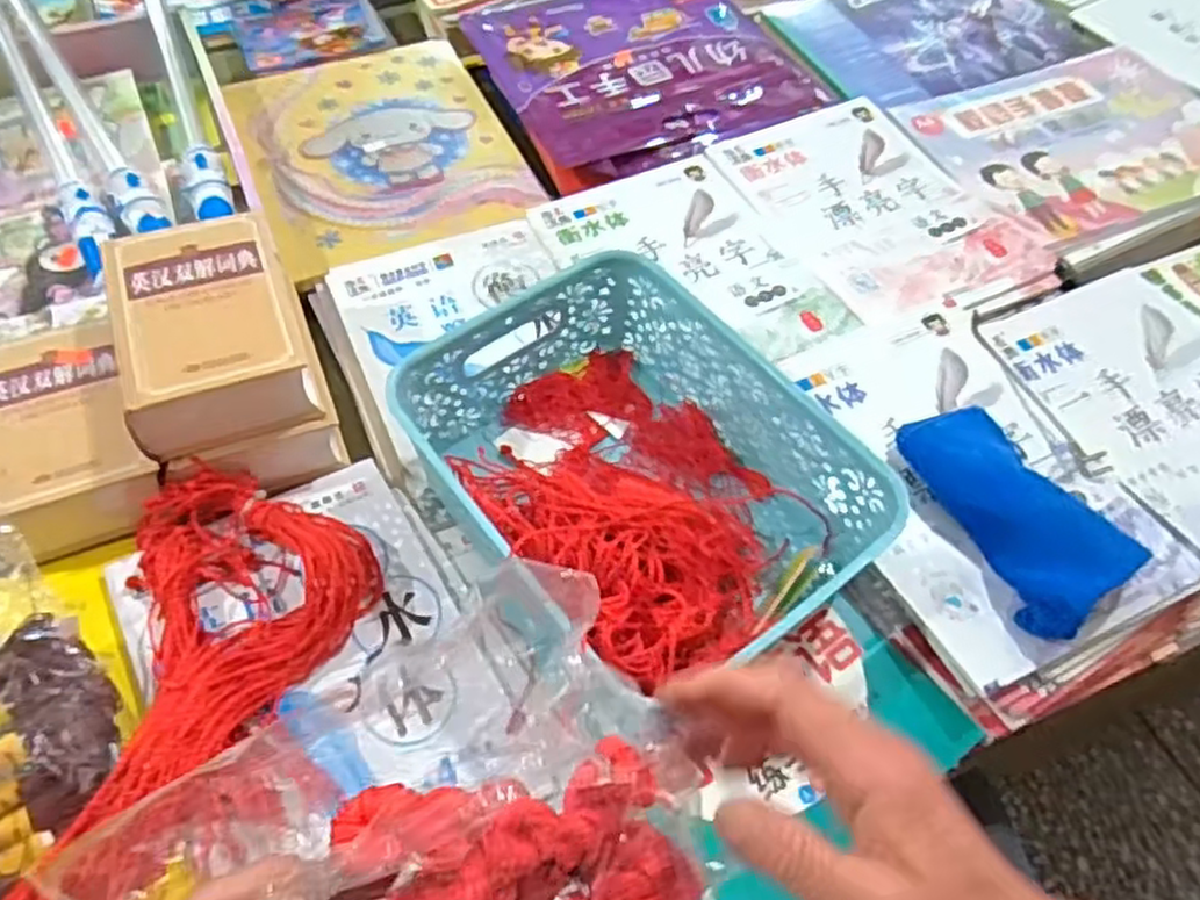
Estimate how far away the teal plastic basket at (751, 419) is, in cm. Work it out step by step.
Opposite edges: (469, 318), (809, 617)
Physical size ~ 28.6 cm
Size in pixels = sqrt((809 - 469)**2 + (617 - 318)**2) = 453 px
Focal length ~ 880 px
Distance from the camera = focal length * physical size / size in pixels = 880 * 28.6 / 453 = 55.6 cm
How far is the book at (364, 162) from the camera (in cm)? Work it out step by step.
Opposite edges: (245, 191), (494, 113)
Physical size ~ 25.1 cm
Size in pixels = sqrt((494 - 245)**2 + (191 - 113)**2) = 261 px
Distance from the camera = focal length * physical size / size in pixels = 880 * 25.1 / 261 = 84.6 cm
